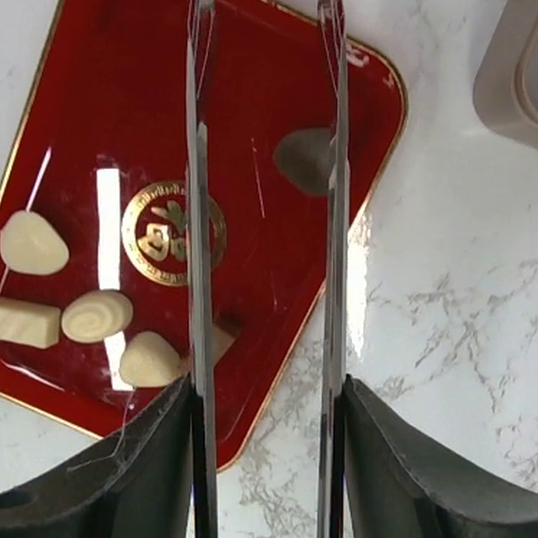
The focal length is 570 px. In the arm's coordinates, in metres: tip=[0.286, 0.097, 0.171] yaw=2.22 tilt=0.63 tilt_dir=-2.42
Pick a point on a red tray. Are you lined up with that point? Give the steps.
Red tray: at (106, 107)
Spot straight below the gripper: (285, 282)
Error right in the picture ≈ -0.090 m
Error up in the picture ≈ 0.090 m
Picture right, in the arm's axes = (cos(yaw), sin(yaw)) = (cos(2.22), sin(2.22)) = (-0.605, 0.797)
Picture up, in the arm's axes = (-sin(yaw), cos(yaw)) = (-0.797, -0.605)
Move = error right × picture right + error up × picture up = -0.090 × (-0.605, 0.797) + 0.090 × (-0.797, -0.605) = (-0.017, -0.126) m
Goal = tip + move = (0.286, 0.097) + (-0.017, -0.126) = (0.269, -0.029) m
Distance to move = √((-0.017)² + (-0.126)²) = 0.127 m
Lined up (within 0.02 m)? 0.127 ≥ 0.02, so no
